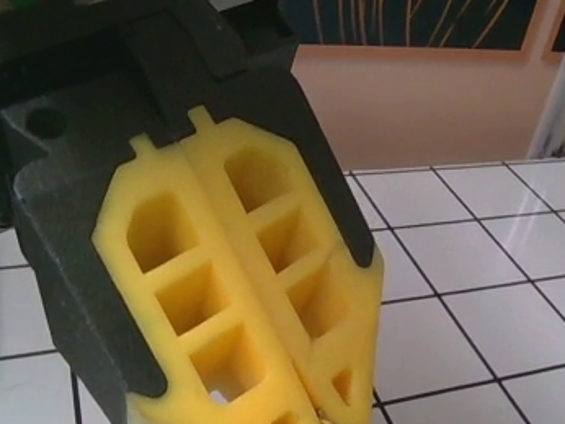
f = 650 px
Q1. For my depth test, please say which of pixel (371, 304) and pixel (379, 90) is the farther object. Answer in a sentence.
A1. Comparing how far pixel (371, 304) and pixel (379, 90) are from the camera, the farther is pixel (379, 90).

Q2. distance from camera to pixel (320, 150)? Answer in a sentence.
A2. The camera depth at pixel (320, 150) is 117 millimeters.

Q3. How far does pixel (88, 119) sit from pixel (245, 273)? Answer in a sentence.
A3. The actual distance between pixel (245, 273) and pixel (88, 119) is close to 34 millimeters.

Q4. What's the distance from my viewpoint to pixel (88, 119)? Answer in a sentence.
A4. Along the camera's viewing axis, pixel (88, 119) is 105 millimeters out.

